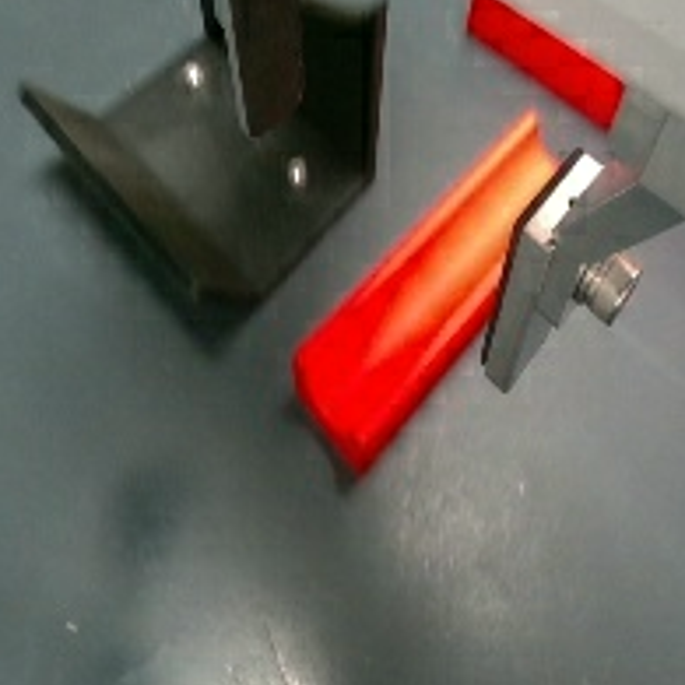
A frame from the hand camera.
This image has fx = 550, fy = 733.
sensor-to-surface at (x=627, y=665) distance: 184 mm.
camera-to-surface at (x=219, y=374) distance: 224 mm.
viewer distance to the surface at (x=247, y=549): 197 mm.
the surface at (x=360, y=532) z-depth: 200 mm.
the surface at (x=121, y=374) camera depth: 223 mm.
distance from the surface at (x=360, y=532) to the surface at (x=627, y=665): 96 mm.
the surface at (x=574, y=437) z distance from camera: 216 mm.
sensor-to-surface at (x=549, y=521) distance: 202 mm.
